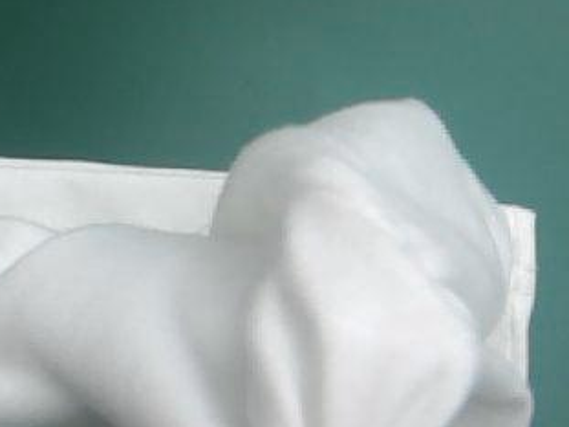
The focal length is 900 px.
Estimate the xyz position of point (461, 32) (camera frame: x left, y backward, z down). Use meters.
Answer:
(-0.049, -0.247, -0.050)

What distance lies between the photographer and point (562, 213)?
0.234 metres

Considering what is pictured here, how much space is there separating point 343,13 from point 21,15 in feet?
0.287

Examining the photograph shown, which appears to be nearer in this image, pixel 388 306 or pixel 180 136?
pixel 388 306

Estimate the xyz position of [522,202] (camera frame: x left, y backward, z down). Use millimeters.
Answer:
(-62, -235, -3)

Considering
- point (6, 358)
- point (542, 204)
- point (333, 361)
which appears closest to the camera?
point (333, 361)

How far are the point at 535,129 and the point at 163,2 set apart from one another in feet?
0.348

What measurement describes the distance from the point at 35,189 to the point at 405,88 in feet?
0.327

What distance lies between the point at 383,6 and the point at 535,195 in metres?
0.066

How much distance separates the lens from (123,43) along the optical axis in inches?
9.65

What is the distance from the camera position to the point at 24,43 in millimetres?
245

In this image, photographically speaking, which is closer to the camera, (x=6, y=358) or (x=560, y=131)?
(x=6, y=358)

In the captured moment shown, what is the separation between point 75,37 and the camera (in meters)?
0.245

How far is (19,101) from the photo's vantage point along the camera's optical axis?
240mm

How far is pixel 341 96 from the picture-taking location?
0.793 ft

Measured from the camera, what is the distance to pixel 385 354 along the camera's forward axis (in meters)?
0.090

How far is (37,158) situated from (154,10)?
2.04 inches

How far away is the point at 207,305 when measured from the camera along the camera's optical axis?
0.099m

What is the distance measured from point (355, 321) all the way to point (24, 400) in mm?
45

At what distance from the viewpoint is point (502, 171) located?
0.237 metres

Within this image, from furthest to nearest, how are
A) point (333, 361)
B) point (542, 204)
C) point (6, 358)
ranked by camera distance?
point (542, 204)
point (6, 358)
point (333, 361)

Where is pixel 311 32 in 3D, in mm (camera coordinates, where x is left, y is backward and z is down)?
(-8, -247, -49)

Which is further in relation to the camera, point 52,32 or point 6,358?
point 52,32
